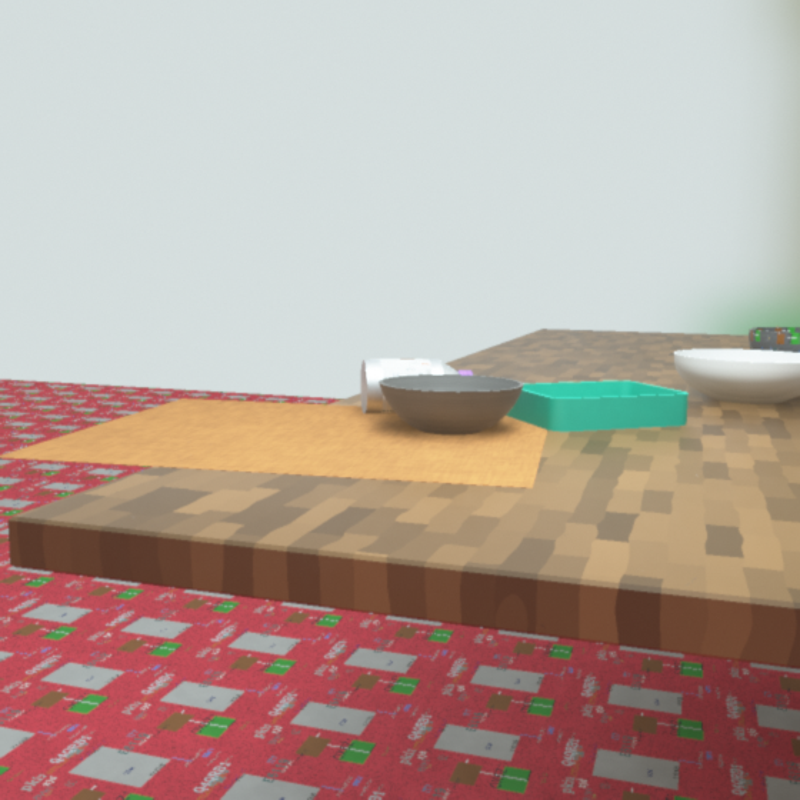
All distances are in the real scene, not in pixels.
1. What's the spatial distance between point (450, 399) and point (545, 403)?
11 centimetres
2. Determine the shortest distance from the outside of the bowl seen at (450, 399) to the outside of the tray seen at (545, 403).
2 centimetres
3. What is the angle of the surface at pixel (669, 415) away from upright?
0°
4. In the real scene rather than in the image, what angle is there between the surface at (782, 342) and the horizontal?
85°
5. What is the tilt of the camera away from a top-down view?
82°
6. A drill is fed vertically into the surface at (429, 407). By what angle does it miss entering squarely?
60°
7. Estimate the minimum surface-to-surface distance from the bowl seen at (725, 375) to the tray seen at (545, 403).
10 centimetres
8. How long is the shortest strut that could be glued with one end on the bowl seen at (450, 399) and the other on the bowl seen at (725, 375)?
27 centimetres
